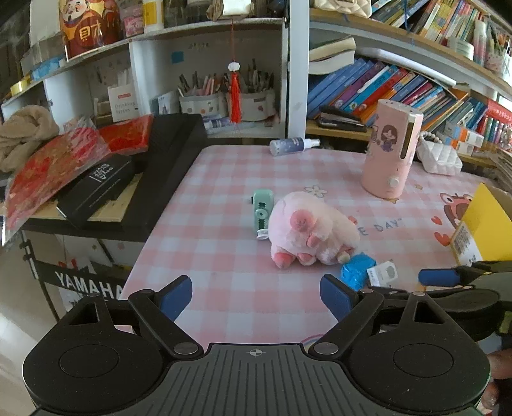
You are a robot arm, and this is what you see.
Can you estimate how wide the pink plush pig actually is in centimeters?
10.1

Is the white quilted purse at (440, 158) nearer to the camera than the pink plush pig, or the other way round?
pink plush pig

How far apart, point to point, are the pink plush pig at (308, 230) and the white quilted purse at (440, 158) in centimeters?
47.5

